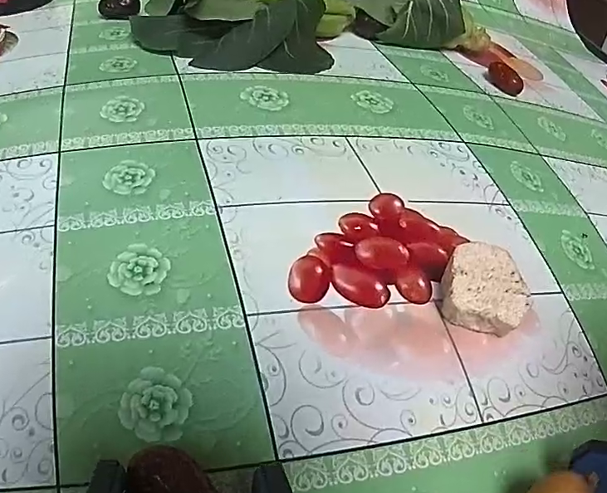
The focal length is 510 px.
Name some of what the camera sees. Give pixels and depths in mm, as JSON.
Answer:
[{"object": "green-checked tablecloth", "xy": [142, 163], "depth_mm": 202}]

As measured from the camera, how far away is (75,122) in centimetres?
21.6

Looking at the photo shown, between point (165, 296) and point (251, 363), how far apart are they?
0.116ft

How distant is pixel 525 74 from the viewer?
0.382 meters

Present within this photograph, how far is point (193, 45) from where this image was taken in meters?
0.275

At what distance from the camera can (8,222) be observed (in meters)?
0.168

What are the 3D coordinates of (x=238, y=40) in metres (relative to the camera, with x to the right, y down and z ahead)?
(-0.030, -0.118, 0.273)

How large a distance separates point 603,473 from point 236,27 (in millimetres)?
274

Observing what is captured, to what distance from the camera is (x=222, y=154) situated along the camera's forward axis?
8.40 inches

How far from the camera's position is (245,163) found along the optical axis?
0.695ft

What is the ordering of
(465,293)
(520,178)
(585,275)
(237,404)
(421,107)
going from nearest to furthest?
1. (237,404)
2. (465,293)
3. (585,275)
4. (520,178)
5. (421,107)

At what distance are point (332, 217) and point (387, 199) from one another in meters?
0.029

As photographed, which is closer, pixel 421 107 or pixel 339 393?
pixel 339 393

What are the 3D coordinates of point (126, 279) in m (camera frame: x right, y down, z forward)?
(-0.057, 0.010, 0.159)

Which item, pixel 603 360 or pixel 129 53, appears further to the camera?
pixel 129 53

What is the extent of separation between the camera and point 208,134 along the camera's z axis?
8.76 inches

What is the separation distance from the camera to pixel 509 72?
329 mm

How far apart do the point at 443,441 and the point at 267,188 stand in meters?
0.114
